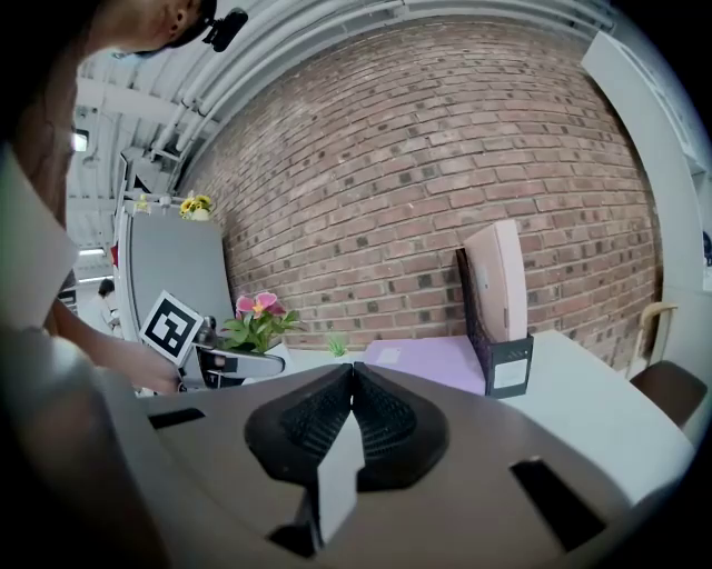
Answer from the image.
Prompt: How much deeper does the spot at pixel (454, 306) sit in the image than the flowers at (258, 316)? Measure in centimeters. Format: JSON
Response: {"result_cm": 28.1}

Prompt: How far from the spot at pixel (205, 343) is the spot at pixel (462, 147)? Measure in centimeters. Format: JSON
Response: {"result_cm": 79.7}

